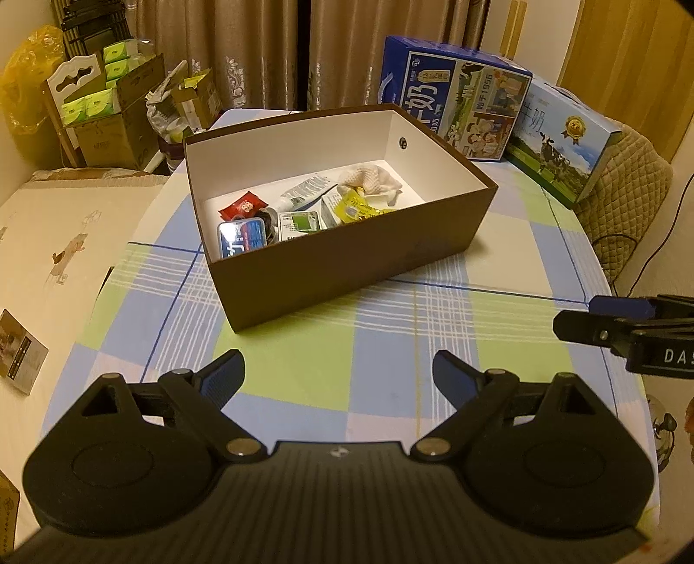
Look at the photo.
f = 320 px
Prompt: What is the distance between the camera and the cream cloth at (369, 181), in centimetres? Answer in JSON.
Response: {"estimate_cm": 44.4}

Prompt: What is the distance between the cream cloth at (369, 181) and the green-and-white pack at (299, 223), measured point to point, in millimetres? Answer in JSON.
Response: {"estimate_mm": 121}

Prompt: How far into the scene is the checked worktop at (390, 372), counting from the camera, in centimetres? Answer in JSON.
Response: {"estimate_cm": 32.5}

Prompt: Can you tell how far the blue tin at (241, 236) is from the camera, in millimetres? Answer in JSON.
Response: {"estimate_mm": 351}

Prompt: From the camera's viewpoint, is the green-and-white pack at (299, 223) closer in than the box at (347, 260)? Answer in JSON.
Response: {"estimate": false}

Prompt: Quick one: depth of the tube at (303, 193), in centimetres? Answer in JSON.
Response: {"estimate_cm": 47.2}

